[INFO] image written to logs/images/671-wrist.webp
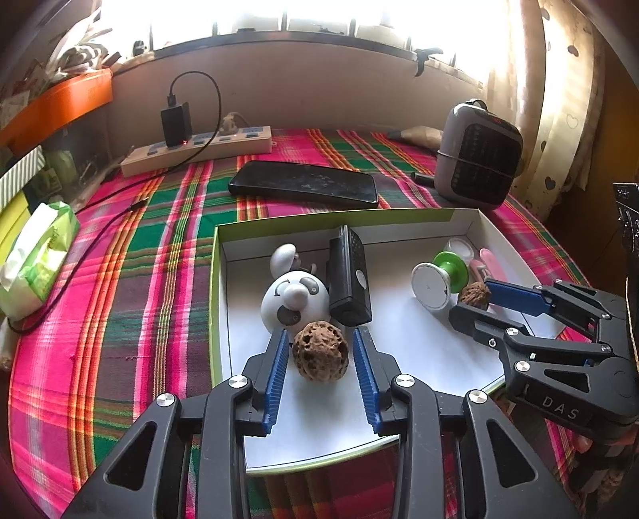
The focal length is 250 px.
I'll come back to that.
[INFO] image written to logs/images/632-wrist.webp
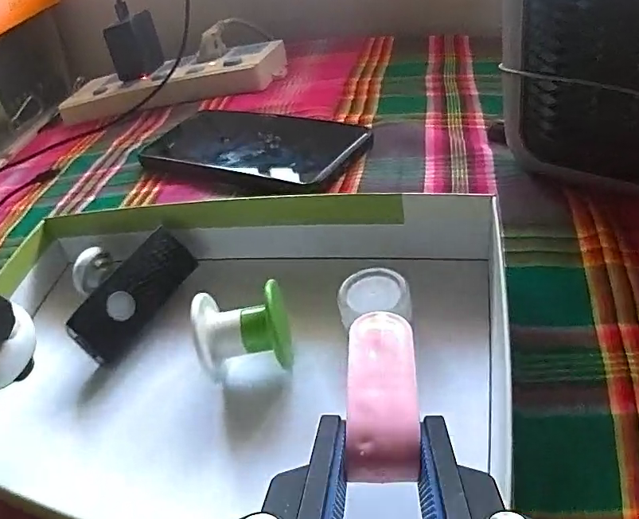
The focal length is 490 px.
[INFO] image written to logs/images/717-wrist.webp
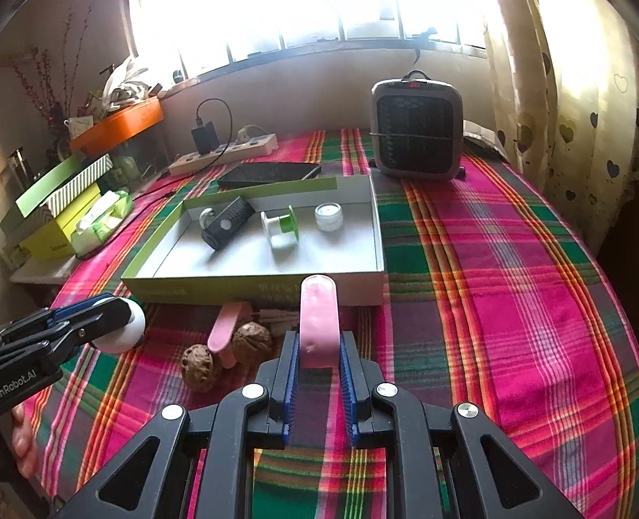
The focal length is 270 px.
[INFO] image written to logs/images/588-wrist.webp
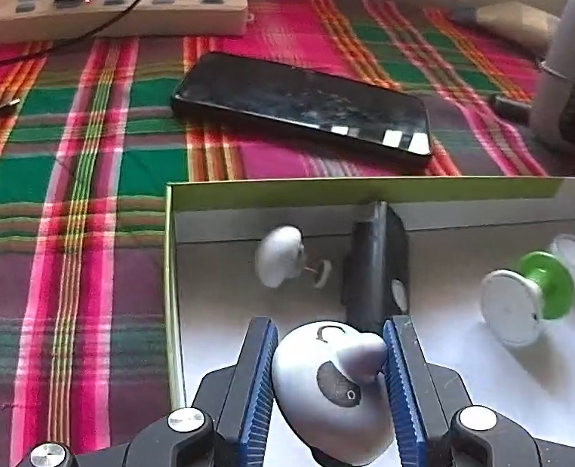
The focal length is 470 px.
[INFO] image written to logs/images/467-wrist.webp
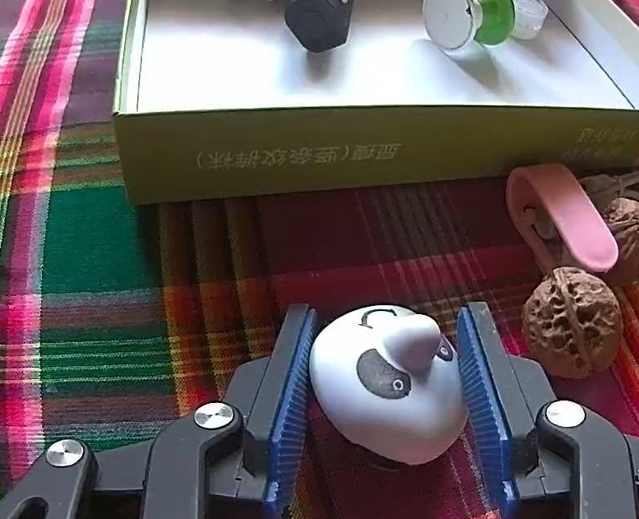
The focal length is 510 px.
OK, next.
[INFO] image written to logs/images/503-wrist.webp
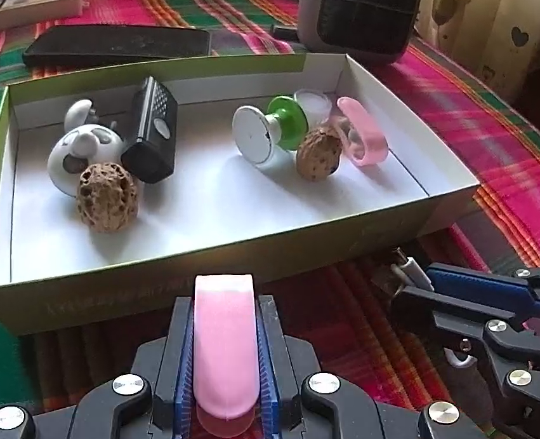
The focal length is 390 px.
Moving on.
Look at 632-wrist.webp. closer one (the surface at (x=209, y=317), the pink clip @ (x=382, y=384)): The pink clip @ (x=382, y=384)
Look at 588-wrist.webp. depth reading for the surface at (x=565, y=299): 17.7 centimetres
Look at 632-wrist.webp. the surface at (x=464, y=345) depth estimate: 17.4 centimetres
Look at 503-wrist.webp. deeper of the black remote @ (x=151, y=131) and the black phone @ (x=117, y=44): The black phone
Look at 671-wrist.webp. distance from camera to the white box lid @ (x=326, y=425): 10.9 centimetres
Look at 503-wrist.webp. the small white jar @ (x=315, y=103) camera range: 24.8 centimetres
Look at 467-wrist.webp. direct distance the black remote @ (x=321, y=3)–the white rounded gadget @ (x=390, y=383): 14.5 centimetres
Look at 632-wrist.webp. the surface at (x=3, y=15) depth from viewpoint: 43.9 centimetres
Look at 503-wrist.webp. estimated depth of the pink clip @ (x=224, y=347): 10.0 centimetres
